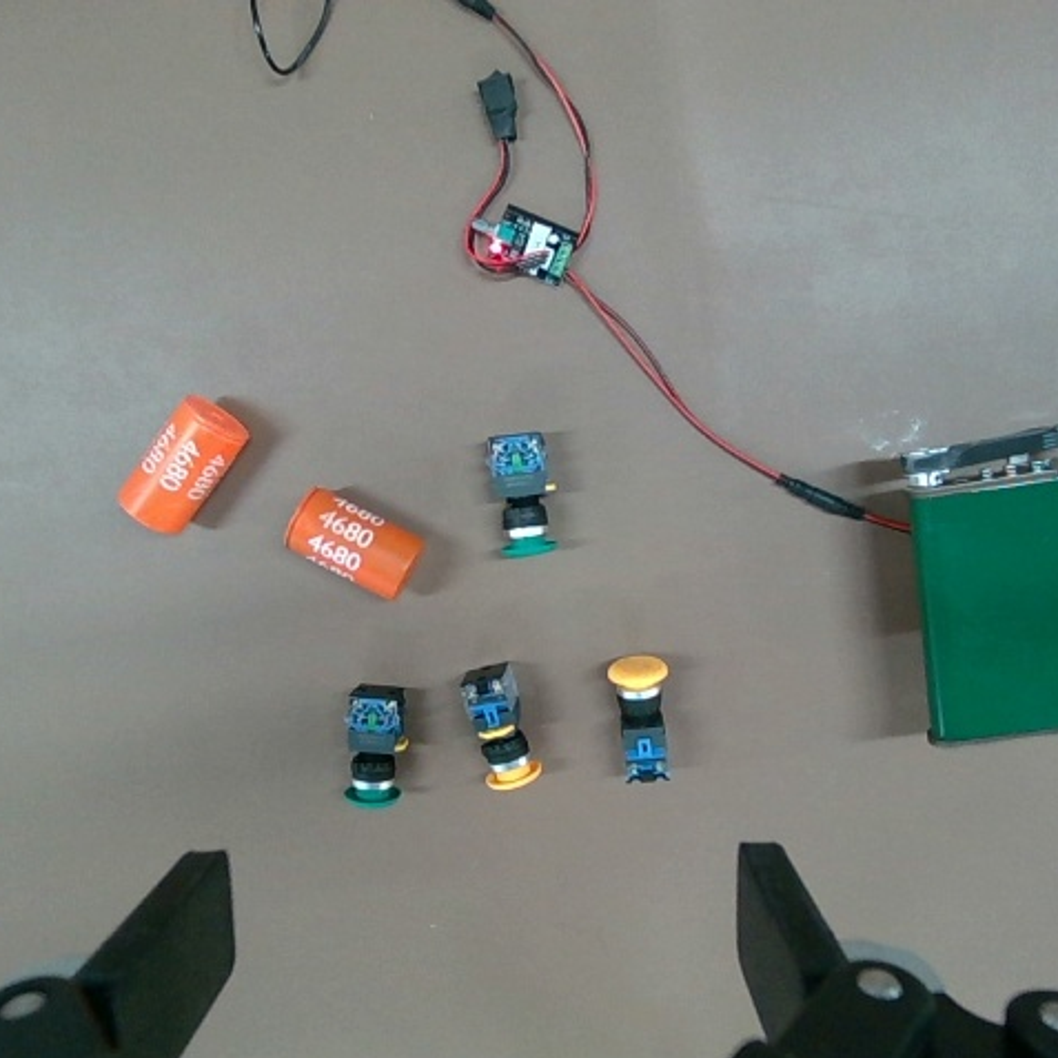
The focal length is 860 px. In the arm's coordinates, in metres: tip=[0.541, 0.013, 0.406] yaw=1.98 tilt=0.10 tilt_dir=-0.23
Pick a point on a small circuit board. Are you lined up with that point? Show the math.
Small circuit board: pixel (533, 240)
Spot straight below the gripper: (565, 529)
Gap right in the picture: about -0.016 m
Gap up in the picture: about 0.185 m
Picture right, in the arm's axes = (cos(yaw), sin(yaw)) = (cos(1.98), sin(1.98)) = (-0.398, 0.917)
Picture up, in the arm's axes = (-sin(yaw), cos(yaw)) = (-0.917, -0.398)
Move = gap right * picture right + gap up * picture up = -0.016 * (-0.398, 0.917) + 0.185 * (-0.917, -0.398) = (-0.163, -0.088) m
Target = tip + move = (0.541, 0.013) + (-0.163, -0.088) = (0.378, -0.075) m
Distance to move = sqrt((-0.163)^2 + (-0.088)^2) = 0.185 m
Lined up (within 0.02 m)? 0.185 >= 0.02, so no
